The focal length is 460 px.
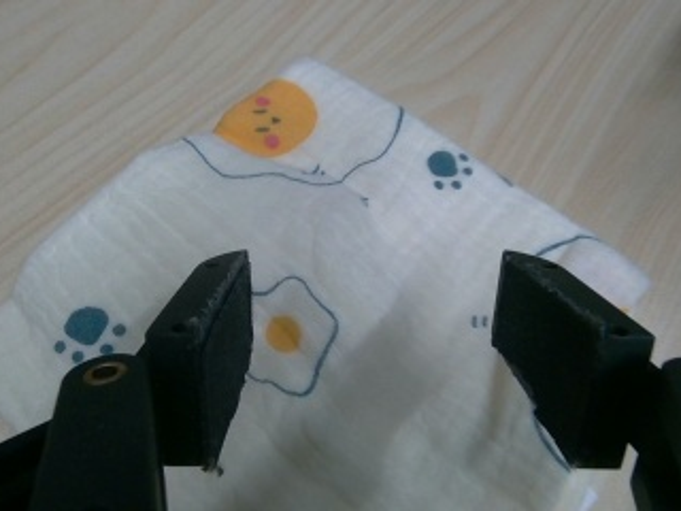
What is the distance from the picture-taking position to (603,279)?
13.7 centimetres

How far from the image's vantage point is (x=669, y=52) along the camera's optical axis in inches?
8.10

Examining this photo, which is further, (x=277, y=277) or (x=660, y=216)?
(x=660, y=216)

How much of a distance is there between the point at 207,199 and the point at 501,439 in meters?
0.10

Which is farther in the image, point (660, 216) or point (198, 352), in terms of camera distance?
point (660, 216)

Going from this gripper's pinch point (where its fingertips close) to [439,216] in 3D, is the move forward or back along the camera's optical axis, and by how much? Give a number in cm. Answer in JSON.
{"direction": "forward", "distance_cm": 3.1}

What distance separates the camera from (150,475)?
0.05 m

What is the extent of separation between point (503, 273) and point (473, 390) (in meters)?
0.04

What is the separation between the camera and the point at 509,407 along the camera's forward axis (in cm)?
11.3

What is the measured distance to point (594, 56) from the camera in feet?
0.66

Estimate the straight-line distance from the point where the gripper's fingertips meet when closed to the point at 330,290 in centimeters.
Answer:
1.5

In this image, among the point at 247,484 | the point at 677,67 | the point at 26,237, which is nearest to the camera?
the point at 247,484

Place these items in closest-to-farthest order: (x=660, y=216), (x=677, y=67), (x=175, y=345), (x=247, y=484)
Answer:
1. (x=175, y=345)
2. (x=247, y=484)
3. (x=660, y=216)
4. (x=677, y=67)

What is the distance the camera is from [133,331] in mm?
115

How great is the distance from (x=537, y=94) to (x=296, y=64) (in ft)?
0.32

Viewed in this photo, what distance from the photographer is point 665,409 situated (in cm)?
6.3

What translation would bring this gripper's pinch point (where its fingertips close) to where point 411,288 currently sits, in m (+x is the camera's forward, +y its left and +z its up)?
(0.018, -0.012, -0.002)

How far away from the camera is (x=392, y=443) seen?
0.12 metres

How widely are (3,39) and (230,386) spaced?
17.3 centimetres

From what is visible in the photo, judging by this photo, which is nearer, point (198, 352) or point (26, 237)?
point (198, 352)

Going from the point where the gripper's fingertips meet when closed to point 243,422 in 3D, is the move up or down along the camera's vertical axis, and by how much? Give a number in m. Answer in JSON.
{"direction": "down", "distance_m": 0.034}

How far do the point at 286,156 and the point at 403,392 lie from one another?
3.15 inches

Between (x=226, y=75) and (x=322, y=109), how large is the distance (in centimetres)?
4.4

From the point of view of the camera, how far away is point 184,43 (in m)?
0.18

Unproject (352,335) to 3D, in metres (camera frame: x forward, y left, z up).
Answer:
(0.122, -0.003, -0.021)

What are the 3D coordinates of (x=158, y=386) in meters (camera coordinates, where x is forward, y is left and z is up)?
(0.068, 0.027, -0.019)

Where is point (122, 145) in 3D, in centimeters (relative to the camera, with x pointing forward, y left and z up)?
(15.8, 7.5, 3.8)
